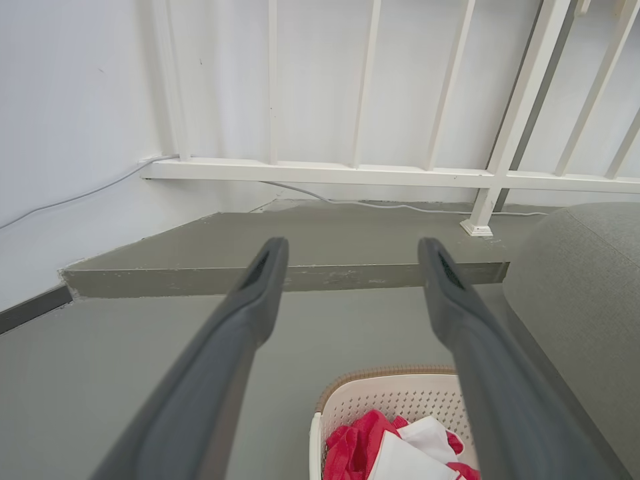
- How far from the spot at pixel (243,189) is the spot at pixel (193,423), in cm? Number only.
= 92.8
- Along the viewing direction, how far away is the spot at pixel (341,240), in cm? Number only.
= 84.5
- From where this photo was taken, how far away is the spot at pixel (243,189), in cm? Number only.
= 94.9
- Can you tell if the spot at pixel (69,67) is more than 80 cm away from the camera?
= nope
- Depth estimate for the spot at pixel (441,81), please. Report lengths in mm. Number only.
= 902
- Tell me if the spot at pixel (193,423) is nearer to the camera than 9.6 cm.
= yep
